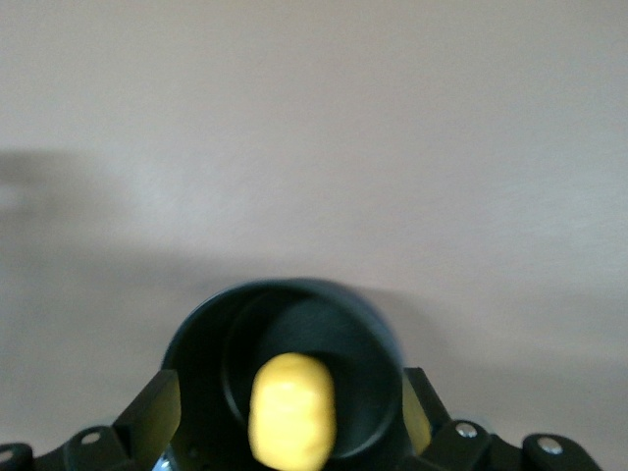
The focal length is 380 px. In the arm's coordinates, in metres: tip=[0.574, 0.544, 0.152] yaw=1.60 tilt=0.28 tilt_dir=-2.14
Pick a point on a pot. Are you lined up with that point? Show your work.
Pot: at (197, 393)
Going straight down, the gripper lands at: (343, 318)
Offset right in the picture ≈ -0.107 m
Offset up in the picture ≈ -0.054 m
Picture right, in the arm's axes = (cos(yaw), sin(yaw)) = (cos(1.60), sin(1.60)) = (-0.029, 1.000)
Picture up, in the arm's axes = (-sin(yaw), cos(yaw)) = (-1.000, -0.029)
Move = offset right × picture right + offset up × picture up = -0.107 × (-0.029, 1.000) + (-0.054) × (-1.000, -0.029) = (0.057, -0.105) m
Goal = tip + move = (0.574, 0.544) + (0.057, -0.105) = (0.631, 0.439) m
Length of the move = √(0.057² + (-0.105)²) = 0.119 m
Lined up (within 0.02 m)? 0.119 ≥ 0.02, so no
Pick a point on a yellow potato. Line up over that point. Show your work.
Yellow potato: at (291, 413)
Going straight down, the gripper lands at: (343, 318)
Offset right in the picture ≈ -0.030 m
Offset up in the picture ≈ -0.059 m
Picture right, in the arm's axes = (cos(yaw), sin(yaw)) = (cos(1.60), sin(1.60)) = (-0.029, 1.000)
Picture up, in the arm's axes = (-sin(yaw), cos(yaw)) = (-1.000, -0.029)
Move = offset right × picture right + offset up × picture up = -0.030 × (-0.029, 1.000) + (-0.059) × (-1.000, -0.029) = (0.060, -0.028) m
Goal = tip + move = (0.574, 0.544) + (0.060, -0.028) = (0.634, 0.516) m
Length of the move = √(0.060² + (-0.028)²) = 0.066 m
Lined up before the move (within 0.02 m)? 0.066 ≥ 0.02, so no
